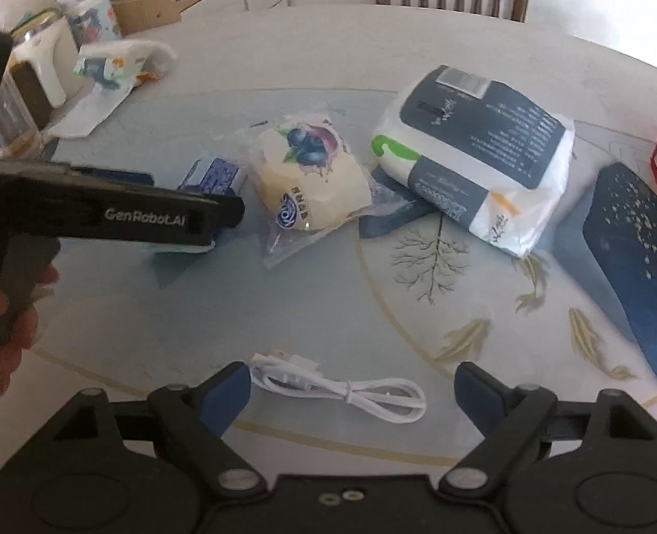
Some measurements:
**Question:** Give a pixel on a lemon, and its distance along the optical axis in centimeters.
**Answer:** This photo doesn't show any lemon.

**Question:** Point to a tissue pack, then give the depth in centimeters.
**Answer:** column 477, row 151, 20.1 centimeters

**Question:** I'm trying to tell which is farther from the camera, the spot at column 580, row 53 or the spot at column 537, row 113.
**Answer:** The spot at column 580, row 53

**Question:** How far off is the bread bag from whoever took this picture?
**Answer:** Approx. 19.8 centimeters

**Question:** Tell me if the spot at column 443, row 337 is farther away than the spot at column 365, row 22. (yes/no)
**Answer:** No

